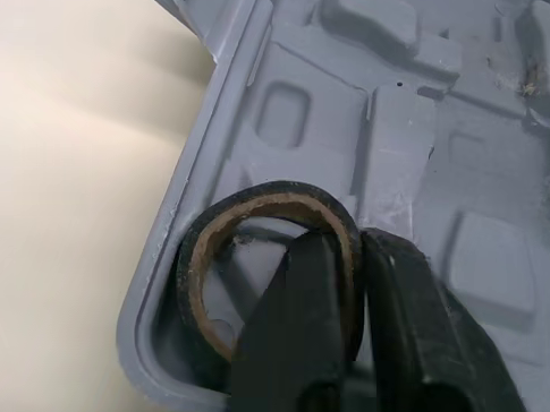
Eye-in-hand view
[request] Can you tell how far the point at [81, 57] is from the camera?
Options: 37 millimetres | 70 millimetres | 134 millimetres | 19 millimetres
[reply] 134 millimetres
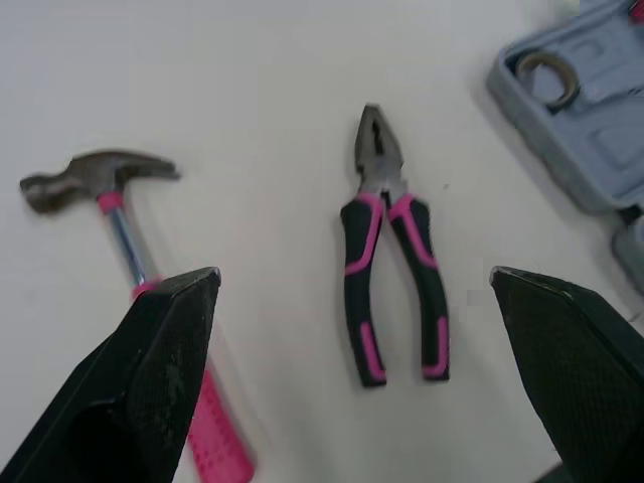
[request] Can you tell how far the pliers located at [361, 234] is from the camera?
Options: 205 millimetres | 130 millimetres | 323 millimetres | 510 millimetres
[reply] 205 millimetres
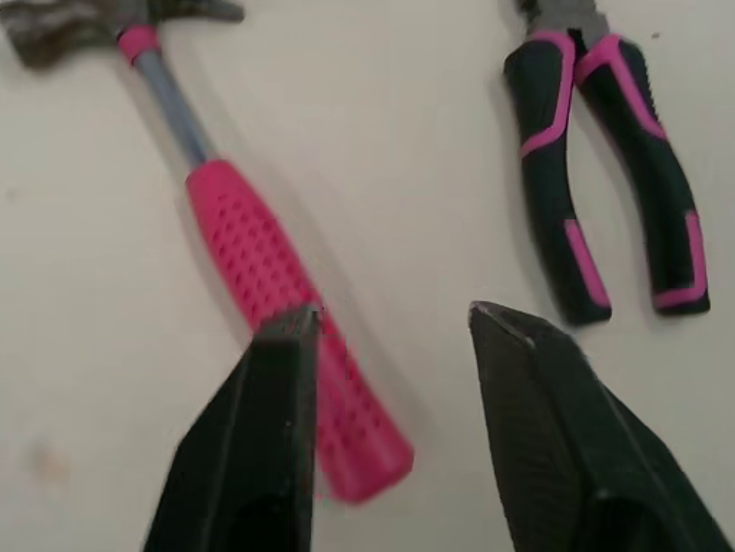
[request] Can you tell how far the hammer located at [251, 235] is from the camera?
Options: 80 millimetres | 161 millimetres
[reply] 161 millimetres
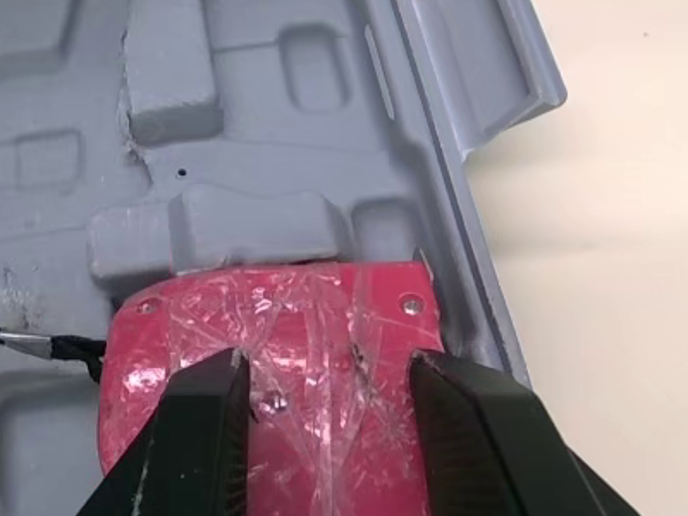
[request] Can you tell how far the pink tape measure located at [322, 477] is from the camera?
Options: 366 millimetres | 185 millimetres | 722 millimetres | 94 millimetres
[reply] 94 millimetres
